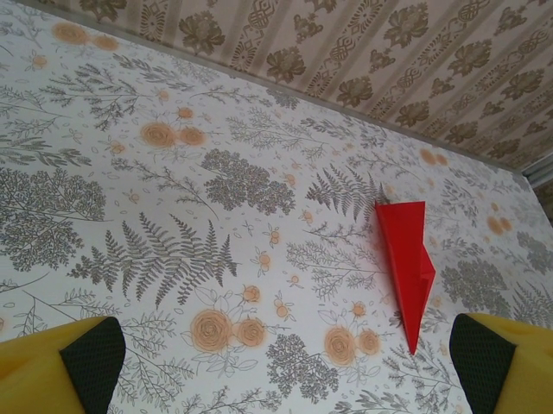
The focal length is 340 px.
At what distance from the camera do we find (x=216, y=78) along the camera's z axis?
50.5 centimetres

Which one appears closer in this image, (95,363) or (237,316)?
(95,363)

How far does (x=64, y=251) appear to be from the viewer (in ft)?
0.999

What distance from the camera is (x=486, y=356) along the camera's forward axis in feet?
0.255

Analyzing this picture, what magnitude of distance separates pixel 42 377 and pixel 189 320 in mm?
271

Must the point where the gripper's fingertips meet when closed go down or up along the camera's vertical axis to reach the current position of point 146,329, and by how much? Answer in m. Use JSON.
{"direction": "down", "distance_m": 0.076}

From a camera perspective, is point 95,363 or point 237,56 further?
point 237,56

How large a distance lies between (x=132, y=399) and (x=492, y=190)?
73.8cm

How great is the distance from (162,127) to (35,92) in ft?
0.449

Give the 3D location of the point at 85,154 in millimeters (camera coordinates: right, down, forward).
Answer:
(-208, -57, 359)

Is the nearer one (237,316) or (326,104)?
(237,316)

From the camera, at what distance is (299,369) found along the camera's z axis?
0.343 m

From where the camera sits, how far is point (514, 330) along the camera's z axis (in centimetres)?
7.7

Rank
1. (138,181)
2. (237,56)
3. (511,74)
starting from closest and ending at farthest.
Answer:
(138,181) → (237,56) → (511,74)

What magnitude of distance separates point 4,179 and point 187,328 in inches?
8.72

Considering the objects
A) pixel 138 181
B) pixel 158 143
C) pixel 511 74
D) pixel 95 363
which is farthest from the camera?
pixel 511 74

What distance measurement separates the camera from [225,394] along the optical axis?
303 mm

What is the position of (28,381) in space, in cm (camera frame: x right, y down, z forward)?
(-4.6, 3.2, 6.1)

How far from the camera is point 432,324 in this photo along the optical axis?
44.9 centimetres

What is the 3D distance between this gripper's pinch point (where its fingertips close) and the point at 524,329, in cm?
5.8

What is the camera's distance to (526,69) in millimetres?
592

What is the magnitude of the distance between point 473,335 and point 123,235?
32.4 centimetres

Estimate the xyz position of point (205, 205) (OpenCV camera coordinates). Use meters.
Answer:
(-0.086, -0.002, 0.391)

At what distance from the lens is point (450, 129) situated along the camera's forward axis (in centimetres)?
71.3

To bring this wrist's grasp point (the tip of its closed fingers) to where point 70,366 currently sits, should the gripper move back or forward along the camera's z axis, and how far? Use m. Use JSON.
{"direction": "back", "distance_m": 0.021}

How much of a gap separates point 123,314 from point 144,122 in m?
0.230

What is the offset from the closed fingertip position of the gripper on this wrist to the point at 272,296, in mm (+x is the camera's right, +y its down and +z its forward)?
(-9, 63, 277)
